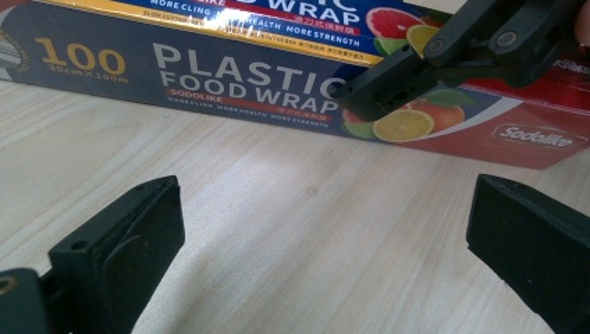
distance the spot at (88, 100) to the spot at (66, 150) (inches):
1
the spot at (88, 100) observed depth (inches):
6
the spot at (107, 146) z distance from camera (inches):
6
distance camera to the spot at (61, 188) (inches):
5
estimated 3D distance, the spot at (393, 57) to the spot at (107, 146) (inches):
5
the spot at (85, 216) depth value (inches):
5
